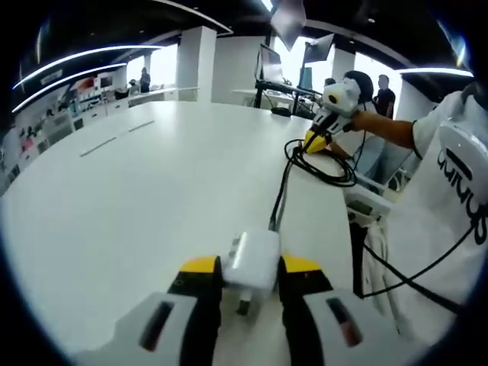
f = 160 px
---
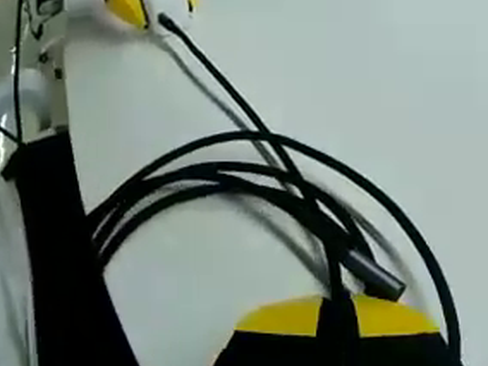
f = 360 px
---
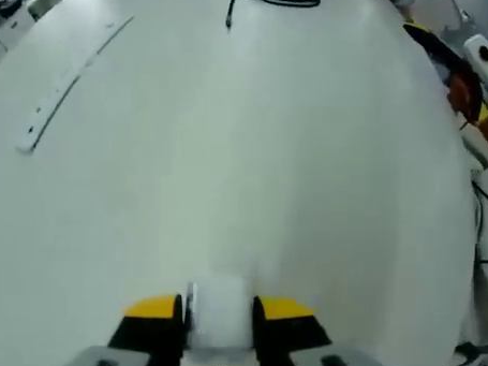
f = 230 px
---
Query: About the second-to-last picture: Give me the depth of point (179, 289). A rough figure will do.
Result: Maybe 6in.
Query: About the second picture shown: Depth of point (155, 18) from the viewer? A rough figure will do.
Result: Approximately 11in.
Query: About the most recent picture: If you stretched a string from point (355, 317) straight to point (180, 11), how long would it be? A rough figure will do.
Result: That's roughly 18in.
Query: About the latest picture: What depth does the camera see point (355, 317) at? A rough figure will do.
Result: 6in, roughly.
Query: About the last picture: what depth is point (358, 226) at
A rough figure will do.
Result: It's 7in away.
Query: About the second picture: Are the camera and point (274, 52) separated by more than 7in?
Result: yes
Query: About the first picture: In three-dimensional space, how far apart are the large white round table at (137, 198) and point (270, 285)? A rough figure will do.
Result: Around 7in, point to point.
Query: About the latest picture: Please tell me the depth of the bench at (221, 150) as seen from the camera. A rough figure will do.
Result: I'd say 8in.
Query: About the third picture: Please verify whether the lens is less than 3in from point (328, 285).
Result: no
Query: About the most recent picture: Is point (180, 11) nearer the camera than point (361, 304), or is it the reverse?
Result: Point (361, 304) is closest.
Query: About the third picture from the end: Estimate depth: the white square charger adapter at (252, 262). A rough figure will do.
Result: It's about 4in away.
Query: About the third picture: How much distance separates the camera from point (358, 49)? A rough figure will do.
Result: Approximately 10in.
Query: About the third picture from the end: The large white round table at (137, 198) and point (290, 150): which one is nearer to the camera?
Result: The large white round table at (137, 198), by the look of it.
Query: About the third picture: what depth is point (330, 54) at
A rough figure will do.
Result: That's 10in.
